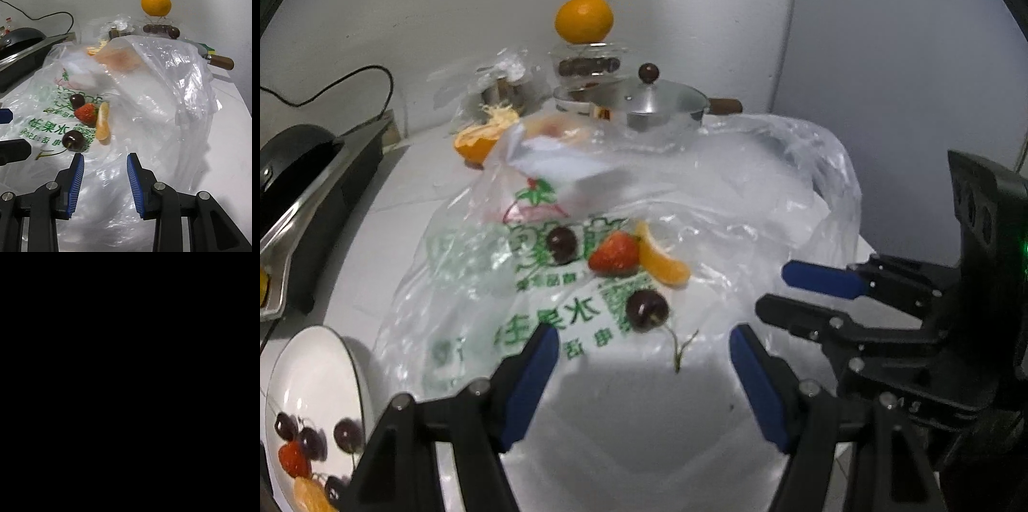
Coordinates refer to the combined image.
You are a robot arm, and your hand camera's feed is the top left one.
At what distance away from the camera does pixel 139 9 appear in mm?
466

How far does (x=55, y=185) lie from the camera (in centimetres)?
7.5

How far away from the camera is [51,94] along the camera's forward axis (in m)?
0.25

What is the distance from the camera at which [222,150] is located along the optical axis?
18.5cm

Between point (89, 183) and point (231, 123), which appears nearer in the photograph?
point (89, 183)

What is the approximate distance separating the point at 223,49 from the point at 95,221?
68.0 cm

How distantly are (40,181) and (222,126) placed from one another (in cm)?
28.0

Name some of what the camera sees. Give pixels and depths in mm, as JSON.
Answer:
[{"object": "orange segment", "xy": [102, 126], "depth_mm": 197}, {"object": "black wok", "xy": [21, 39], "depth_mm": 436}]

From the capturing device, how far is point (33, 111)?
241 millimetres

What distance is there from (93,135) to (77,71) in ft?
0.33

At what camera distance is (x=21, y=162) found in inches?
7.00

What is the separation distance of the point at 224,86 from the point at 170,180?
27.9cm

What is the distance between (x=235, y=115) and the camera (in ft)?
0.76

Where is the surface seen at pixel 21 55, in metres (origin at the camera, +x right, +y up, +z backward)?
(-0.326, 0.224, -0.361)

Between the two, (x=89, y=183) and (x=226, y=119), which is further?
(x=226, y=119)

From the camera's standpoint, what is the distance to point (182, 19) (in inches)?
17.67

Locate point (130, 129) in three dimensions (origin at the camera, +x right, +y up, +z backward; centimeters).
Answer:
(0.6, -0.4, -20.2)

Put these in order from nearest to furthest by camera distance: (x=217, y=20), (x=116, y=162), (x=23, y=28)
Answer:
(x=116, y=162), (x=217, y=20), (x=23, y=28)
